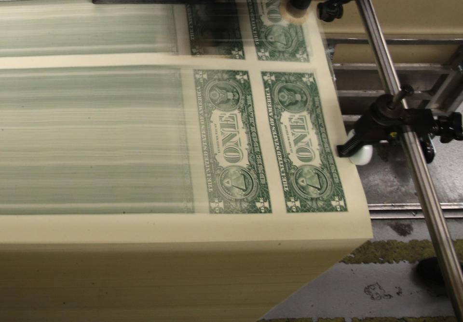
the one dollar bill at (231, 143) width - 0.06 m
the one dollar bill at (231, 143) longest visible dimension - 0.14 m
